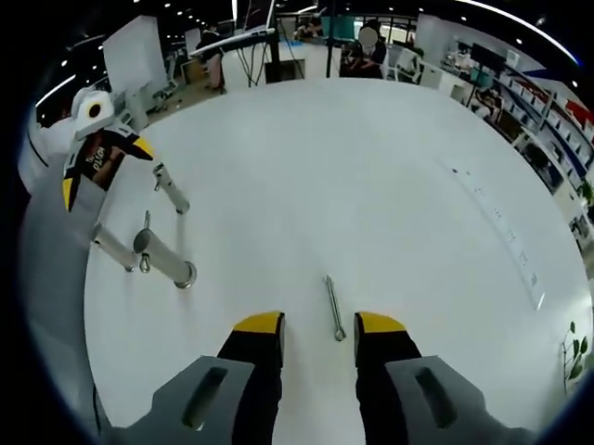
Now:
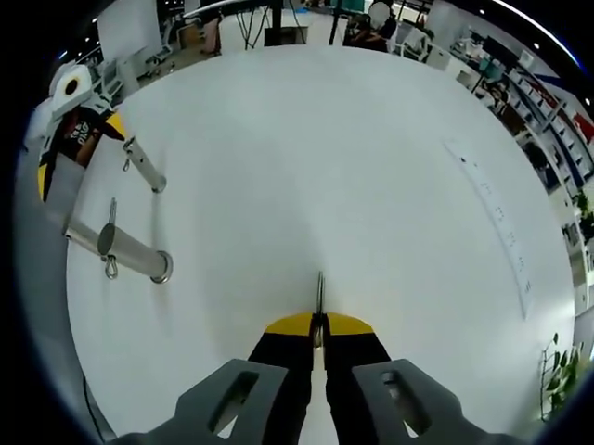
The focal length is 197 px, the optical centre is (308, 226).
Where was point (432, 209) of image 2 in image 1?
[427, 217]
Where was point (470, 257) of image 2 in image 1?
[469, 256]
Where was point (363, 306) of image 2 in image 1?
[369, 304]
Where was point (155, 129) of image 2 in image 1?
[174, 159]
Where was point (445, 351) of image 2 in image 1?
[455, 345]
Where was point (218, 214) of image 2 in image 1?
[238, 231]
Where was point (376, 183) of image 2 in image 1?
[374, 199]
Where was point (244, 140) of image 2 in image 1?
[258, 169]
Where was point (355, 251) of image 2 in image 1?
[359, 257]
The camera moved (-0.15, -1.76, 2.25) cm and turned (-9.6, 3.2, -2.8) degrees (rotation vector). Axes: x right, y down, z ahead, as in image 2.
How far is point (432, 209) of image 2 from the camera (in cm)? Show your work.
Match in image 1: (427, 217)
Lens distortion: too large to triangulate
Estimated depth ≈ 16.3 cm
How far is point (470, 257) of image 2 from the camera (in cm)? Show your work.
Match in image 1: (469, 256)
Lens distortion: too large to triangulate
Estimated depth ≈ 14.6 cm
